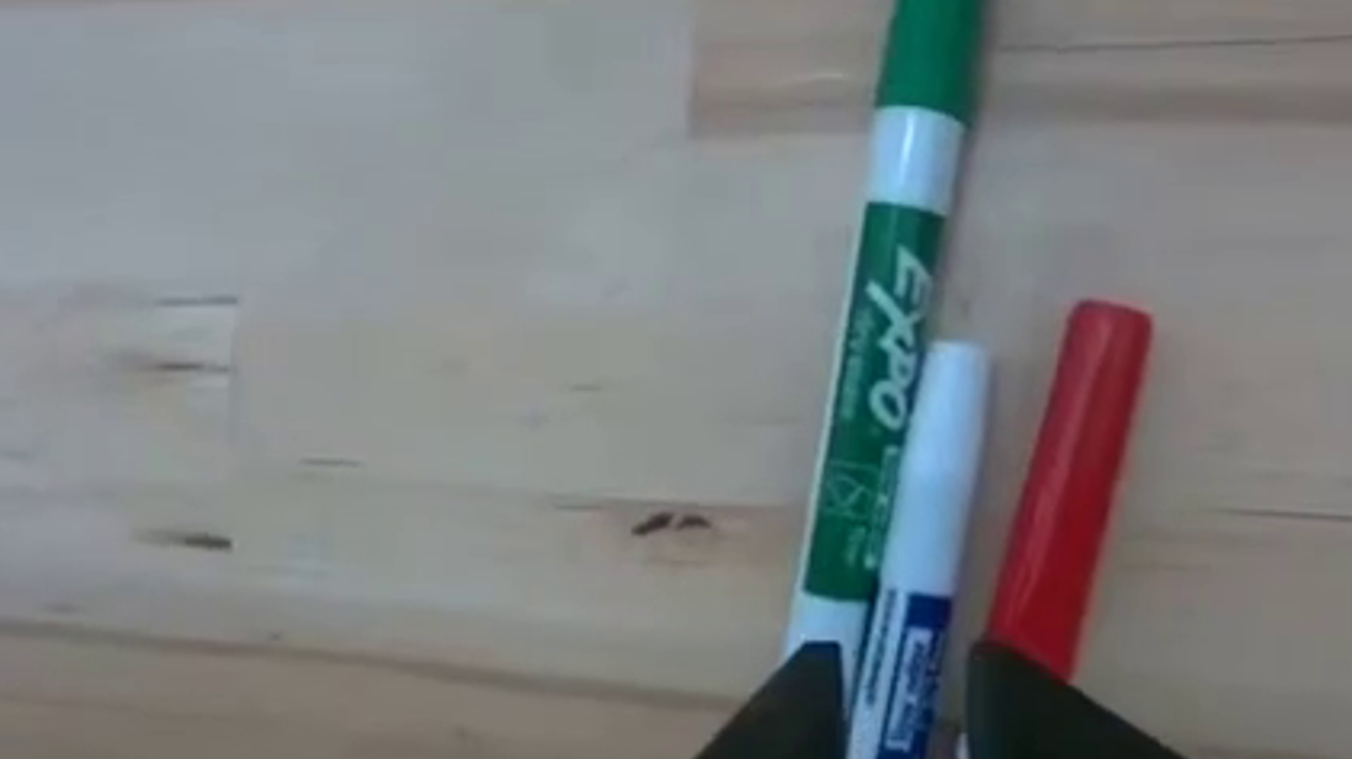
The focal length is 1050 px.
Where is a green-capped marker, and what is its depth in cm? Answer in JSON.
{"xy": [940, 8], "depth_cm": 12.6}
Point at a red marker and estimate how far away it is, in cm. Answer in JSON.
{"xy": [1090, 408], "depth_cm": 12.4}
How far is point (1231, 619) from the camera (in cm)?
13.0
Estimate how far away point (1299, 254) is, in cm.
12.5
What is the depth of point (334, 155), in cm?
15.2
